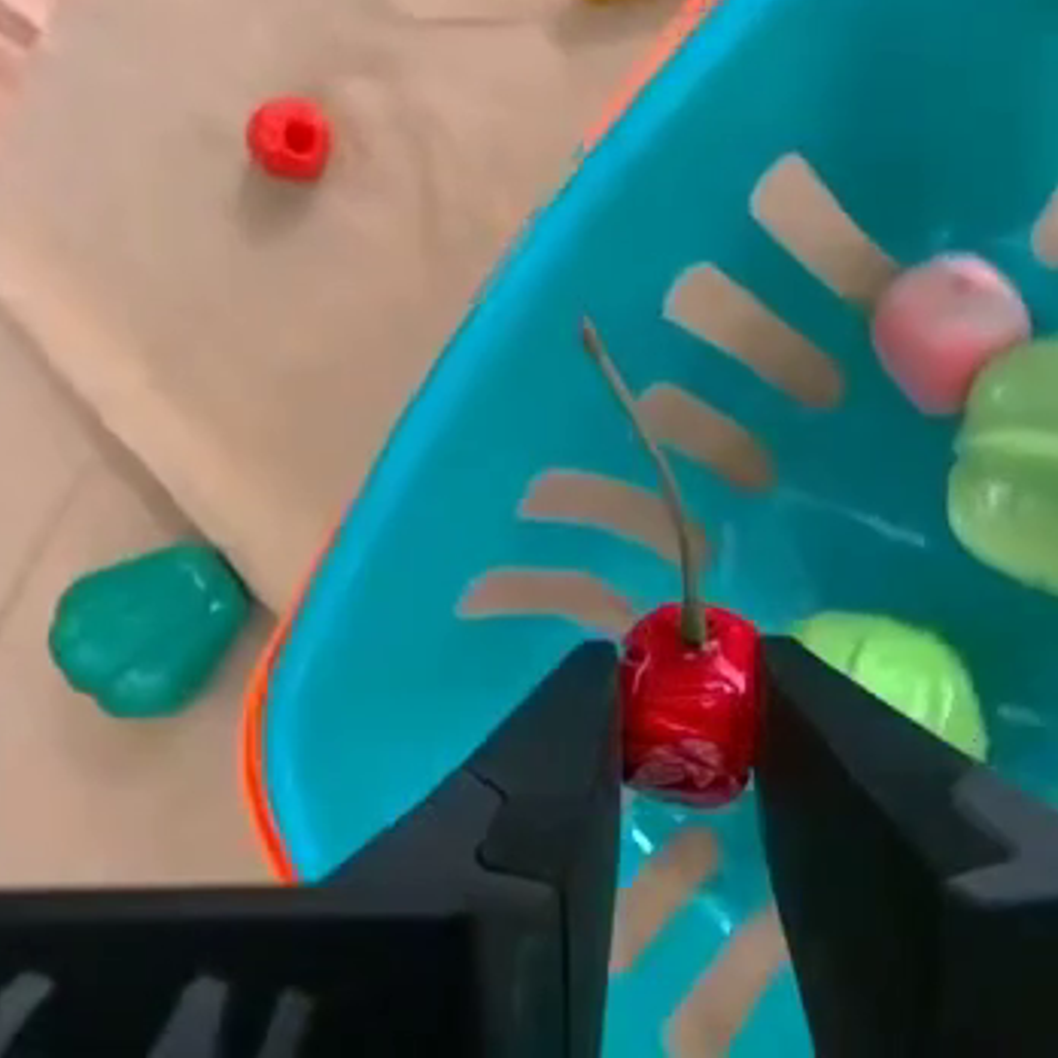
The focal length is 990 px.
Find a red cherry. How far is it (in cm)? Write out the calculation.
Position in the image: (688, 682)
Edge pixels: (688, 643), (688, 804)
Apparent size = 804 - 643 = 161 px
Physical size ~ 1.6 cm
Distance = focal length * physical size / apparent size = 990 * 1.6 / 161 = 9.8 cm
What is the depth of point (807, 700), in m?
0.088
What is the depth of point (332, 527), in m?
0.301
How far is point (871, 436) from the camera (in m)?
0.237
